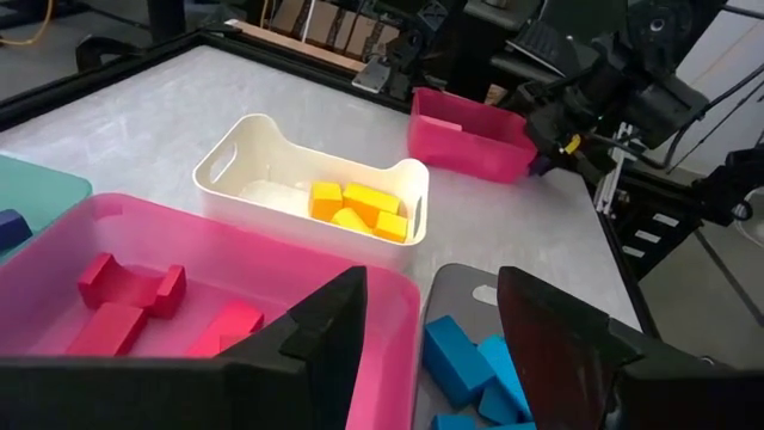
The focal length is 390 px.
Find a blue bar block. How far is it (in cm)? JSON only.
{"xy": [457, 366], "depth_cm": 30.1}
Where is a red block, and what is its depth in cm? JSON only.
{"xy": [108, 336], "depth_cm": 25.7}
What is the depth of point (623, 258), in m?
0.529
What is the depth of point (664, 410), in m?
0.048
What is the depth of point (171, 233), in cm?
30.3
